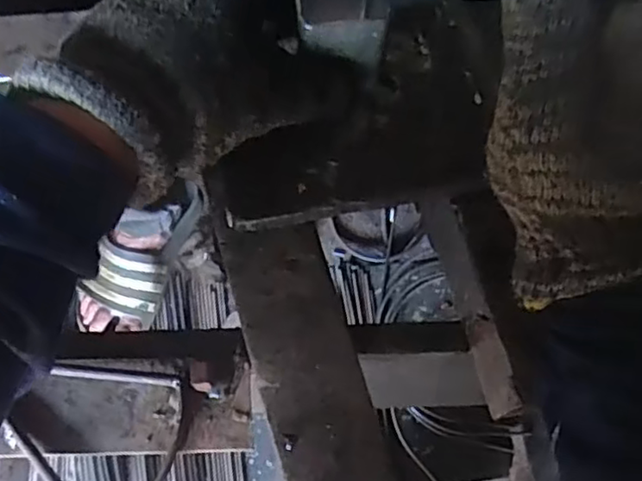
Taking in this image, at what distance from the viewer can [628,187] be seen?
0.23 m

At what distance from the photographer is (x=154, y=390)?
0.34m

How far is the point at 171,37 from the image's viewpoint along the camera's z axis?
0.27 m

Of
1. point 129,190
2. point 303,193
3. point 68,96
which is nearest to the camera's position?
point 68,96

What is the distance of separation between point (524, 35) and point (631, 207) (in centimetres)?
6.9

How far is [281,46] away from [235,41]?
24 mm

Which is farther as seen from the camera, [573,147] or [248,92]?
[248,92]

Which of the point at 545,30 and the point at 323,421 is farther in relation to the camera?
the point at 323,421

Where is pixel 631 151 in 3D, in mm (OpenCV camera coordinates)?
(102, -29, 221)

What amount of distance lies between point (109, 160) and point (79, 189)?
1.7cm

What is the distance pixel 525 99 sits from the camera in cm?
22.9

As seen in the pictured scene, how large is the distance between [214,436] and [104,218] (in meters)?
0.13

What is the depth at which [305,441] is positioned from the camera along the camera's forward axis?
28.8 cm

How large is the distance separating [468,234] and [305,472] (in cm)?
14.1

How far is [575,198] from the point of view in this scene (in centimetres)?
23.4

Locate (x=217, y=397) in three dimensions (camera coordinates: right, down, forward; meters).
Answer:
(-0.054, 0.082, 0.333)

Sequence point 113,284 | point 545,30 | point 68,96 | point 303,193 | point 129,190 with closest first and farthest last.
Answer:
1. point 545,30
2. point 68,96
3. point 129,190
4. point 303,193
5. point 113,284

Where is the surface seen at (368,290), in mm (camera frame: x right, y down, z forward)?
(70, 73, 959)

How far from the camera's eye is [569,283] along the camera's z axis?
0.838 feet

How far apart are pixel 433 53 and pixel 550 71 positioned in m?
0.15

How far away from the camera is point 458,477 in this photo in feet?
2.83

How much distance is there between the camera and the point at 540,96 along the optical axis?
0.744 feet
